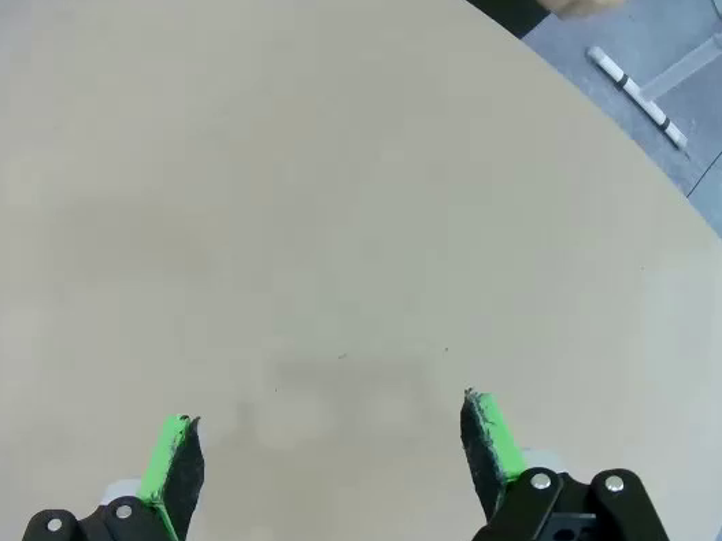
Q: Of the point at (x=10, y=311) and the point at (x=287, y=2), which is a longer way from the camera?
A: the point at (x=287, y=2)
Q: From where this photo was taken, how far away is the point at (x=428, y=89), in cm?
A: approx. 30.8 cm
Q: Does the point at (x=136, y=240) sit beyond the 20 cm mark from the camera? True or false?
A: true
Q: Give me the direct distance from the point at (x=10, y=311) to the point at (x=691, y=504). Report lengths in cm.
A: approx. 50.8 cm
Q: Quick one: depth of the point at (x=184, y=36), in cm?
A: approx. 27.7 cm
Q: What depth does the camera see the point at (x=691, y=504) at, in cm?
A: approx. 31.1 cm
